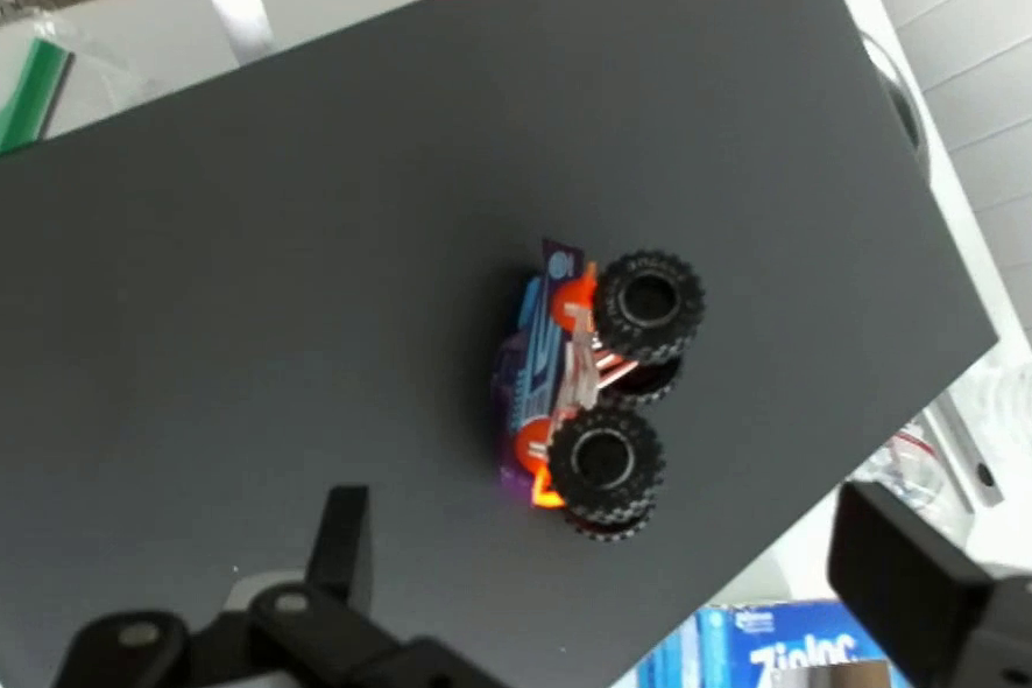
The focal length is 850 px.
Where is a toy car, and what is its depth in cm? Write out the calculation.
Location: (607, 324)
Edges: (556, 508), (619, 258)
Size in pixels = sqrt((619 - 556)^2 + (508 - 258)^2) = 258 px
True size ≈ 6.2 cm
Distance = focal length * true size / size in pixels = 850 * 6.2 / 258 = 20.4 cm
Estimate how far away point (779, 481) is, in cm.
28.0
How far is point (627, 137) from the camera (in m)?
0.264
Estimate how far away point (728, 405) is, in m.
0.273
